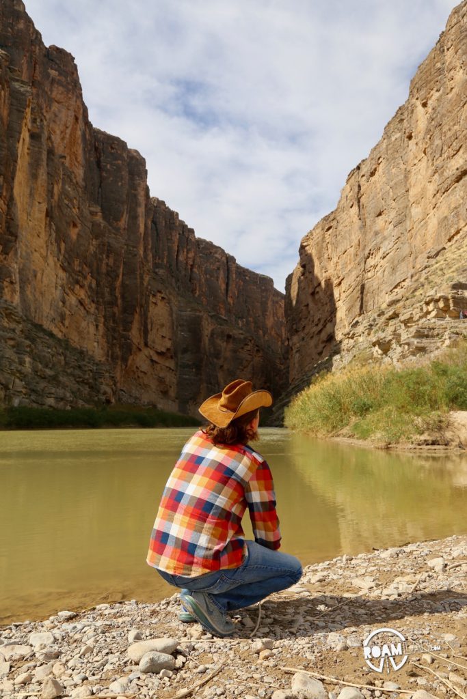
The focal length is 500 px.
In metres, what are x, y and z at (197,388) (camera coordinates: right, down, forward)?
(-4.44, 4.82, 61.28)

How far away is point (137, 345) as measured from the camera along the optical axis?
173ft

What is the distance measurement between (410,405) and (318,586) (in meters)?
10.5

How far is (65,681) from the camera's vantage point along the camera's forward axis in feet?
6.59

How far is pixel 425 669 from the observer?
2.08 metres

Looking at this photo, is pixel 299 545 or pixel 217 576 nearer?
pixel 217 576

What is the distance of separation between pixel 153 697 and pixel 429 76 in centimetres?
3810

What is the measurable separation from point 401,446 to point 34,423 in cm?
1738

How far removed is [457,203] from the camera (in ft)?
89.6

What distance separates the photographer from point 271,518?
275 centimetres

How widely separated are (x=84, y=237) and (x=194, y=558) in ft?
145

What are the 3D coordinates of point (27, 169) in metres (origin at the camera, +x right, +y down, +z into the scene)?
(-13.86, -12.13, 33.69)

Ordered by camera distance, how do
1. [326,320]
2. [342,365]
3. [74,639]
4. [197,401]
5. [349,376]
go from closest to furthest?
[74,639]
[349,376]
[342,365]
[326,320]
[197,401]

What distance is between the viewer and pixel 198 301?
2977 inches

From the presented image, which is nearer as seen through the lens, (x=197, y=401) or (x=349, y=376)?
(x=349, y=376)

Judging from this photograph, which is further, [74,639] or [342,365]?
[342,365]

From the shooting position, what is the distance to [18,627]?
265cm

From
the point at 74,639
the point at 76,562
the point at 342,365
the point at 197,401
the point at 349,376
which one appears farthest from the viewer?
the point at 197,401

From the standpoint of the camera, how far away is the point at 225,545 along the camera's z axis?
2.60 meters

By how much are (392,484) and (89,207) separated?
153 feet

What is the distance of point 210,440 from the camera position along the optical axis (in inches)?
110

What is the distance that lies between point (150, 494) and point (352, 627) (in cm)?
424

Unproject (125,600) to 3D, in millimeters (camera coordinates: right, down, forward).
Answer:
(-684, 1591, 3166)
